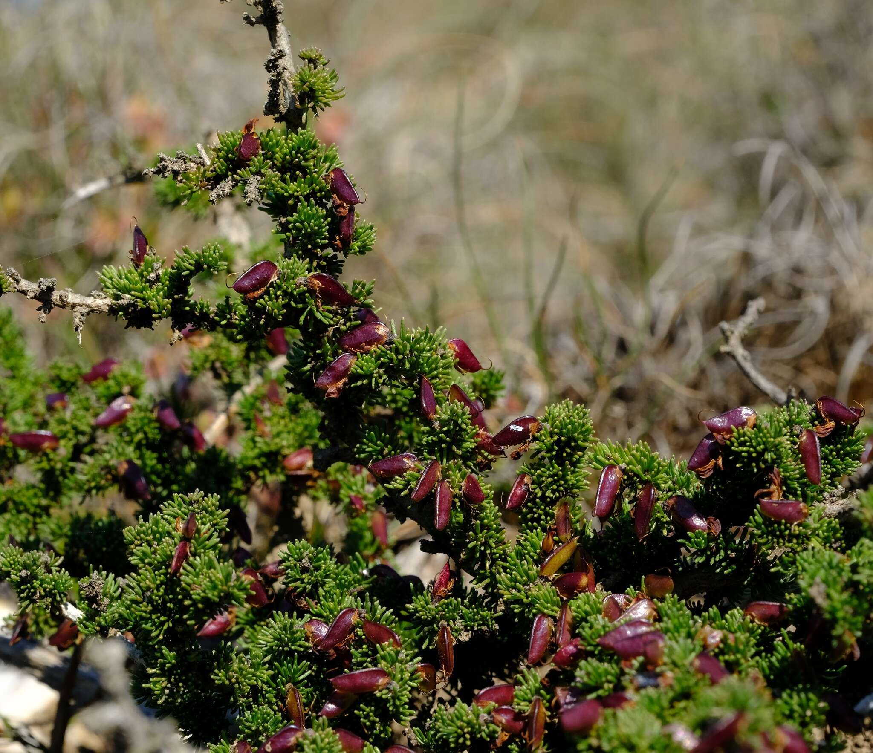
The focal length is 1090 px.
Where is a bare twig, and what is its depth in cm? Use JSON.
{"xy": [744, 354], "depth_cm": 20.8}
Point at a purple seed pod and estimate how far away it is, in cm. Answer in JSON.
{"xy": [810, 455], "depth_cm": 15.2}
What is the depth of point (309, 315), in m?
0.162
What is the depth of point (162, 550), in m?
0.160
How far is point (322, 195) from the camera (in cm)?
16.2
